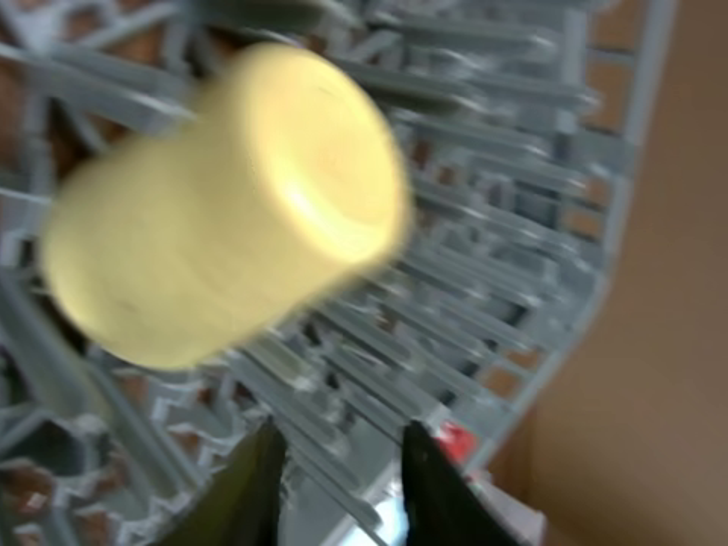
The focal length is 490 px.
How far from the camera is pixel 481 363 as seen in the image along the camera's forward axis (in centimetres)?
40.3

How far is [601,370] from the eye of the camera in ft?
2.245

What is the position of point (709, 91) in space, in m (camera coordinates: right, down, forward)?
(0.268, -0.141, 0.390)

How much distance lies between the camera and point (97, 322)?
138 millimetres

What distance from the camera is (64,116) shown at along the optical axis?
158 mm

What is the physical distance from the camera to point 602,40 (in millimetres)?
297

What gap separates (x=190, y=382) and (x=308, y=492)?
0.500 ft

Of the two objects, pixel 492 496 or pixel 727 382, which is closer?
pixel 727 382

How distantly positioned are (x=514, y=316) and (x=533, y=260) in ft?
0.169

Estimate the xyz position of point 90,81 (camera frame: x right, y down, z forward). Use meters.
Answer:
(-0.071, -0.050, 0.124)

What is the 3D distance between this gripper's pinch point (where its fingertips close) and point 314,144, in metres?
0.067

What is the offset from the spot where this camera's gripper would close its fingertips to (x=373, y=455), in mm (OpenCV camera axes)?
(12, 99, 264)

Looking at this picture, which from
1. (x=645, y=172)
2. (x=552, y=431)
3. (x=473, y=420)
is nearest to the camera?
(x=473, y=420)

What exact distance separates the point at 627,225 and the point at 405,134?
33.6 cm

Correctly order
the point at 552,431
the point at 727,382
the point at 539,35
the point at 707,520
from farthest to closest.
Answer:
1. the point at 552,431
2. the point at 707,520
3. the point at 727,382
4. the point at 539,35

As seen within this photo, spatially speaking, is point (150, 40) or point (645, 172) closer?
point (150, 40)

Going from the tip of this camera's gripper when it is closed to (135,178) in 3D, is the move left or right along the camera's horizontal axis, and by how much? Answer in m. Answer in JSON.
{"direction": "left", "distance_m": 0.053}

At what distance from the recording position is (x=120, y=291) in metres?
0.130

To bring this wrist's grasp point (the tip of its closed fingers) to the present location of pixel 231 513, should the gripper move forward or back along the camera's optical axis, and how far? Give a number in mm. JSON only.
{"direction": "back", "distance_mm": 34}

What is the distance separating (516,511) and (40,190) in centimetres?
73.3

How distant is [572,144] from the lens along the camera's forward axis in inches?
13.72

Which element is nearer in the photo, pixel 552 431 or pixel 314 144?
pixel 314 144

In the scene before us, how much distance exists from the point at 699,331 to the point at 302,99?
0.567 meters

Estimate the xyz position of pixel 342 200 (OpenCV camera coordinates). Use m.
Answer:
(-0.005, -0.017, 0.116)

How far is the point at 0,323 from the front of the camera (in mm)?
159

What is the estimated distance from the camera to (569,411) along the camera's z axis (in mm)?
801

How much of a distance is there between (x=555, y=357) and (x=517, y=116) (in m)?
0.193
